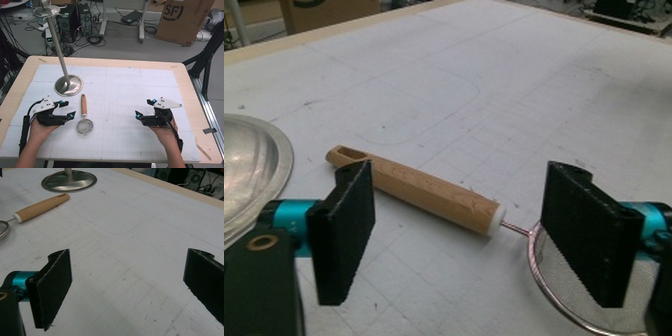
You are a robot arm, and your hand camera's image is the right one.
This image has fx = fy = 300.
What's the camera-distance offset of the spot at pixel (x=525, y=91) beyond the spot at pixel (x=534, y=201)? Use centimeters.
The distance from the camera to the spot at pixel (x=525, y=91) exceeds that to the spot at pixel (x=534, y=201) by 11.6 cm.
I'm trying to tell which is farther from the camera, the strainer @ (x=427, y=192) or the spot at pixel (x=641, y=191).
As for the strainer @ (x=427, y=192) and the spot at pixel (x=641, y=191), the farther away is the spot at pixel (x=641, y=191).
Judge whether the spot at pixel (x=427, y=249) lies more than 40 cm away from the camera.
Nope.
From where this photo was taken, how far away is the spot at pixel (x=625, y=86)? Use centimeters.
Measured from the camera, the spot at pixel (x=625, y=86) is 35.2 cm away.
Give me the range from the camera to the spot at pixel (x=290, y=177). Use centimeters.
The distance from the camera to the spot at pixel (x=290, y=177) comes out to 19.6 cm.
Please determine how far apart the spot at pixel (x=290, y=177) and the strainer @ (x=427, y=192) are. Use centimeters.
In the real scene, the spot at pixel (x=290, y=177) and the strainer @ (x=427, y=192) are separated by 9.6 cm, point to point.
